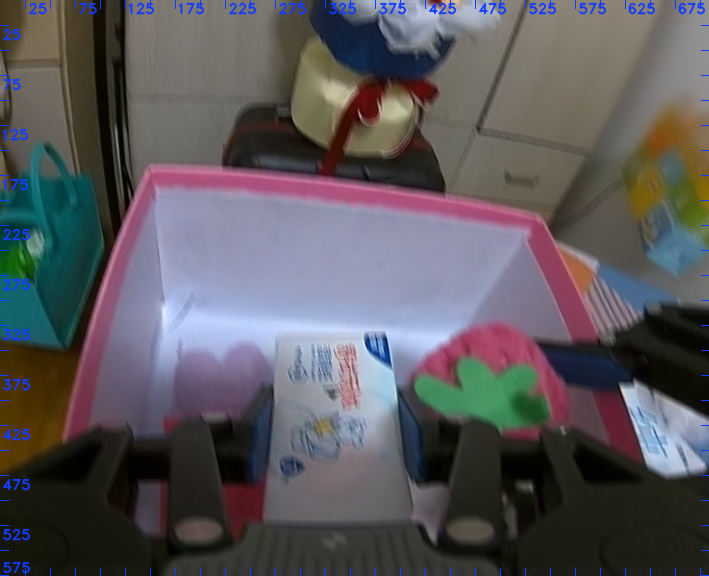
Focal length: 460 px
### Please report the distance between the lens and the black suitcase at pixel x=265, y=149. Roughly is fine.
The camera is 67 centimetres from the black suitcase at pixel x=265, y=149.

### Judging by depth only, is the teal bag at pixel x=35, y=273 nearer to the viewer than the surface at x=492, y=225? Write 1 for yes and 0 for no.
0

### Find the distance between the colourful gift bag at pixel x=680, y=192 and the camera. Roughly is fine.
Close to 64 centimetres.

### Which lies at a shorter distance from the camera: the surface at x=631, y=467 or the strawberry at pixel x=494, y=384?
The surface at x=631, y=467 is closest.

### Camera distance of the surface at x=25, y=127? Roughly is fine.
Somewhere near 80 centimetres.

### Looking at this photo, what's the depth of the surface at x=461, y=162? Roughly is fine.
Close to 99 centimetres.

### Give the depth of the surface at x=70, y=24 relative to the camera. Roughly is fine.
Close to 68 centimetres.

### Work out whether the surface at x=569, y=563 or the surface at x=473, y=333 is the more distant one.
I think the surface at x=473, y=333.

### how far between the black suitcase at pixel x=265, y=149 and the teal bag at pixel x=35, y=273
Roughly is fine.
About 41 centimetres apart.

